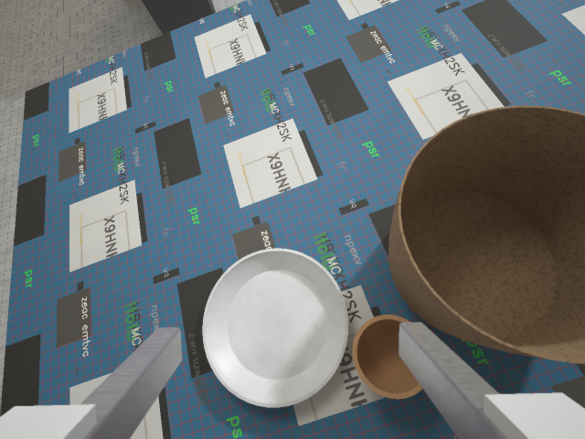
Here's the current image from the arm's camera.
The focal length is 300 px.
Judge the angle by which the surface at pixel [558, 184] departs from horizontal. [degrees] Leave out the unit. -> 86
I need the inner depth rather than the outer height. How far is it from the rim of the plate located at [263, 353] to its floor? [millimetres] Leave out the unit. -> 13
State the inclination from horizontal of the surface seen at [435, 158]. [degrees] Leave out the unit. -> 88
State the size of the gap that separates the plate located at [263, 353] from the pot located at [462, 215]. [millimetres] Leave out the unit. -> 47
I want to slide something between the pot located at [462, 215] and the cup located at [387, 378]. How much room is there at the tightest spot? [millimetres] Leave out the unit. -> 11
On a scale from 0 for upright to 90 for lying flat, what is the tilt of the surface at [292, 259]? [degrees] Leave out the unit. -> 49
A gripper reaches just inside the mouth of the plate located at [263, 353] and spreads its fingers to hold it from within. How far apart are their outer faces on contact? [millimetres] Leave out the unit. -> 129
